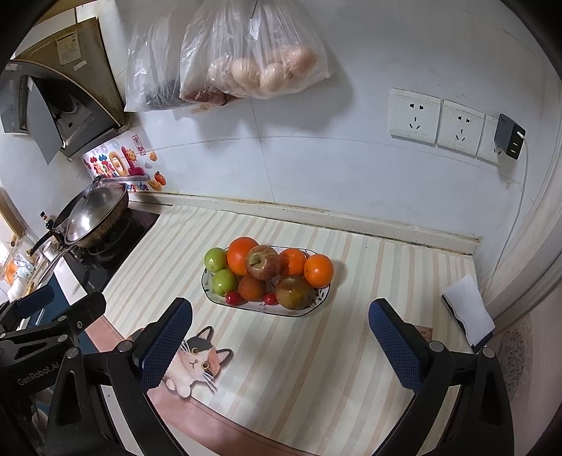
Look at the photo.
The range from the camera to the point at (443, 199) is 0.357 m.
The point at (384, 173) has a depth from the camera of 0.382 m.
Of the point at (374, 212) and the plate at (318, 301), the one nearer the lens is the plate at (318, 301).
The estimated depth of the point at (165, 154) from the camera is 0.574 m.
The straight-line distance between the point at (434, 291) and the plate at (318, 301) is 0.259 m.
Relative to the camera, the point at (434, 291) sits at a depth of 0.368 m.
